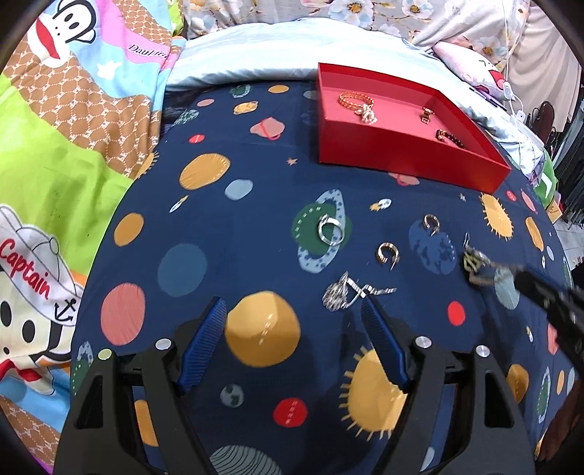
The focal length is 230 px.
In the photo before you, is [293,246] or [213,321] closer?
[213,321]

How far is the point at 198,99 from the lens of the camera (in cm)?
31.8

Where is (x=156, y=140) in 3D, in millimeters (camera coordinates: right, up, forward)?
(-211, 151, 280)

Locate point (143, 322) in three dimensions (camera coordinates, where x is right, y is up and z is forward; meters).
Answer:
(-0.104, -0.059, 0.123)

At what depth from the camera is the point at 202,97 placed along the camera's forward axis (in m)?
0.321

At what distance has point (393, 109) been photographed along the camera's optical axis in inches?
11.91

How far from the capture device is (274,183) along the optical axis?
19.4 cm

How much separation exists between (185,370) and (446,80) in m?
0.869

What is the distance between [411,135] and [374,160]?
4.5 centimetres

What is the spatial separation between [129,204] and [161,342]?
0.176 meters

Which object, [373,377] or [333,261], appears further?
[333,261]

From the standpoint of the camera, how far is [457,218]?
18.2cm

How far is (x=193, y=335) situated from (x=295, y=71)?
1.345 ft

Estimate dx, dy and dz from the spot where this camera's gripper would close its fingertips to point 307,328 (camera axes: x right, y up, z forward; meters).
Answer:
(0.010, -0.021, 0.000)

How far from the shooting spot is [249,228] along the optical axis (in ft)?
0.550

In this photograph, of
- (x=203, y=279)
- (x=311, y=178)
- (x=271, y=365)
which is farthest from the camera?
(x=311, y=178)

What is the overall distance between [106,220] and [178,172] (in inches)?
4.83

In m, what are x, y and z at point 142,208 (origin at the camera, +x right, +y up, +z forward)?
(-0.142, 0.028, 0.178)

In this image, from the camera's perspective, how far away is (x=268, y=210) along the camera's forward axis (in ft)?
0.582

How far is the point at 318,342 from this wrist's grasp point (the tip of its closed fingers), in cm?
3.3

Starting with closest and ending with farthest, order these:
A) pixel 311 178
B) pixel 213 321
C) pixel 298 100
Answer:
pixel 213 321 → pixel 311 178 → pixel 298 100

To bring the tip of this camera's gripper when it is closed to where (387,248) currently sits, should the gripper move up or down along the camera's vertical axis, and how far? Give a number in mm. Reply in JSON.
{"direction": "up", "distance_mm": 26}

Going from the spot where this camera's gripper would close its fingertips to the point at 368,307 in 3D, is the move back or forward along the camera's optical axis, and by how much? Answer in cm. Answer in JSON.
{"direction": "back", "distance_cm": 2.5}

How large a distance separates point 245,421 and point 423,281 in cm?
15.6

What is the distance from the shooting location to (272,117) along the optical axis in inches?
10.33

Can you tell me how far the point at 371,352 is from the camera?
0.122 meters

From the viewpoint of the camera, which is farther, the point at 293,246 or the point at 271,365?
the point at 293,246
